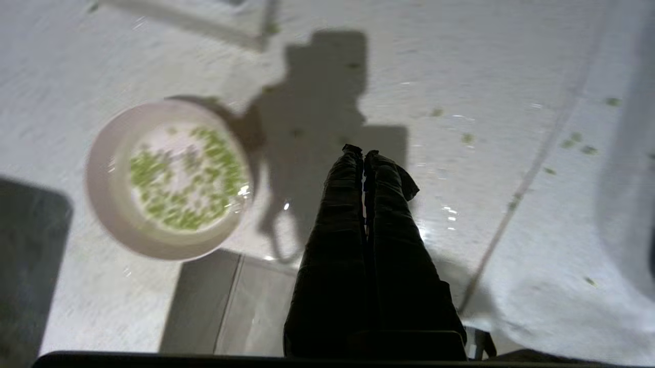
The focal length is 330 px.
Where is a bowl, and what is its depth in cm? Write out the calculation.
Pixel: (168, 178)
Edges: (146, 103), (190, 259)
Apparent span = sqrt((190 - 146)**2 + (259 - 103)**2) = 162 px
True span ~ 12.6 cm
Distance from the camera = focal length * true span / apparent span = 330 * 12.6 / 162 = 25.7 cm
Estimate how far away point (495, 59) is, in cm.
30.8
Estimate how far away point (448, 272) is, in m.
0.326
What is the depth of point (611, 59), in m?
0.312
